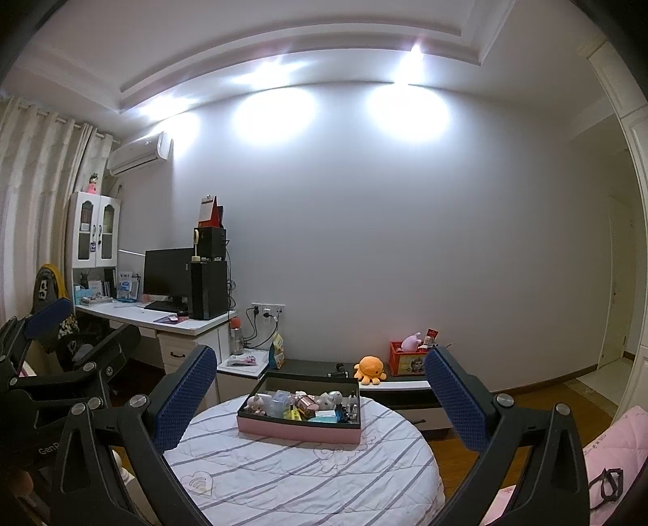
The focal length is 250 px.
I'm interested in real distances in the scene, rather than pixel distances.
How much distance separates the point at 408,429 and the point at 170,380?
22.07 inches

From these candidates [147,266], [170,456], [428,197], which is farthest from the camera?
[147,266]

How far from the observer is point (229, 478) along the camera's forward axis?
311 millimetres

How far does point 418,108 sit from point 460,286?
4.489 ft

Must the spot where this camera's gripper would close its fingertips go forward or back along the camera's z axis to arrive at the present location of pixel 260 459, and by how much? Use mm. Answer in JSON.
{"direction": "forward", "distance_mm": 250}

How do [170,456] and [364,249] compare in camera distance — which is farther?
[364,249]

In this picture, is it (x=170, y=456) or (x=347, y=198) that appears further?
(x=347, y=198)

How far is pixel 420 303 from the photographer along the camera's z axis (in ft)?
5.10

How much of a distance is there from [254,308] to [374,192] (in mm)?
1124

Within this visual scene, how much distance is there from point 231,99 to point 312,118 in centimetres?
80.7

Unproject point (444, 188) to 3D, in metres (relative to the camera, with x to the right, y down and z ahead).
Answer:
(0.867, -0.616, 1.495)

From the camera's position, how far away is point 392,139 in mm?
1519

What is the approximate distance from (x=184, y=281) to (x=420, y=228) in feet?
5.41

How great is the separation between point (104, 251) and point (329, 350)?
2263 mm

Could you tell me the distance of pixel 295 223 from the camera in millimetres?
1628

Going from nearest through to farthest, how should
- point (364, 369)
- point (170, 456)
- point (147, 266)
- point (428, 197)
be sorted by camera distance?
1. point (170, 456)
2. point (364, 369)
3. point (428, 197)
4. point (147, 266)

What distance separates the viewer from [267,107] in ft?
5.31

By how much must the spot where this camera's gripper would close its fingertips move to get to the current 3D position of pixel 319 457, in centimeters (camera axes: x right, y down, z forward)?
(0.0, 31.5, 26.7)

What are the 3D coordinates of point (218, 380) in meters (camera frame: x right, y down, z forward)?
(-0.610, 0.626, 1.347)

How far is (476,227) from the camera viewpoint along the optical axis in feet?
4.86

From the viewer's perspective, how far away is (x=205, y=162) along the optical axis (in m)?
1.70

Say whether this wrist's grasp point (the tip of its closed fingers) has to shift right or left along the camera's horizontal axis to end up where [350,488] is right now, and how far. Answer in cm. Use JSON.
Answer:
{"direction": "right", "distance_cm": 5.3}

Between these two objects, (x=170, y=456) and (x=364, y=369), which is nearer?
(x=170, y=456)

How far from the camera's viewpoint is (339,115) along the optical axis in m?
1.55

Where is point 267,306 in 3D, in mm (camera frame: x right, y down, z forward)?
(-354, 199, 1678)

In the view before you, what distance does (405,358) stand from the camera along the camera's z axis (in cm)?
137.4

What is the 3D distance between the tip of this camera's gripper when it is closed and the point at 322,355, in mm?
1597
